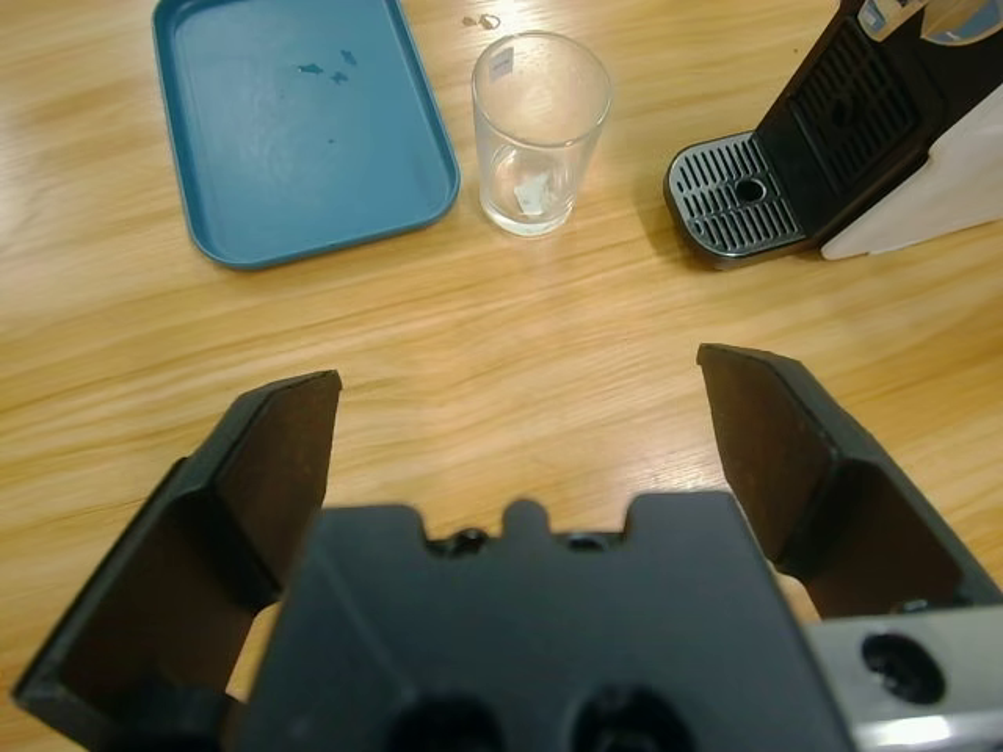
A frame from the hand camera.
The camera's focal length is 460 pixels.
Query: gripper aperture needed for the grate located at column 854, row 113?
Result: 2.2 inches
Query: Depth-wise, the blue tray located at column 307, row 132 or the grate located at column 854, row 113: which comes first?
Result: The grate
